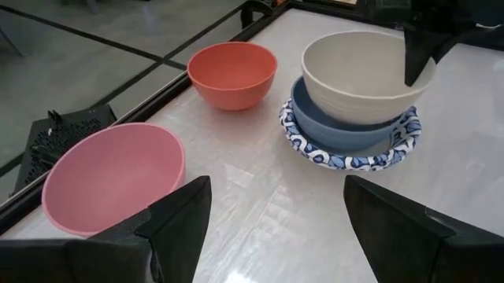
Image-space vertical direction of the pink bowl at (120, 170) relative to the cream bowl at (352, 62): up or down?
Down.
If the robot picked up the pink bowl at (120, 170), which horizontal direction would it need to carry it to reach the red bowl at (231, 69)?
Right.
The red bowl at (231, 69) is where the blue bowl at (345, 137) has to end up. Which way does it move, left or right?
Left.
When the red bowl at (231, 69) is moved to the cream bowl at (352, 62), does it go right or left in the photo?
Right.
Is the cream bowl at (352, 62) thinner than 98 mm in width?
No.
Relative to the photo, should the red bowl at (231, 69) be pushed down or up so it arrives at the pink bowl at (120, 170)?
Down.
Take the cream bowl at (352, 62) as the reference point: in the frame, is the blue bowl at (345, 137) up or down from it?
Down.
